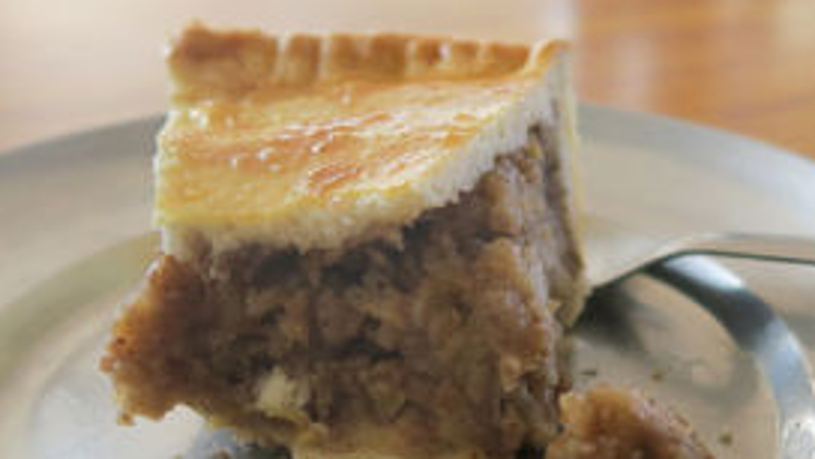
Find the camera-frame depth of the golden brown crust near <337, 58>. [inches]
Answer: 11.2
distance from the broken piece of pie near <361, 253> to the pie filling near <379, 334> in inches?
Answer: 0.5
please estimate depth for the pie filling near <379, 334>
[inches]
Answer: 10.0
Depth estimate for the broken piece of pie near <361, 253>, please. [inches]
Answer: 9.9
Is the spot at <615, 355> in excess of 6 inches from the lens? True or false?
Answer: True
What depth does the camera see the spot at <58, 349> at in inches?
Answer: 10.8
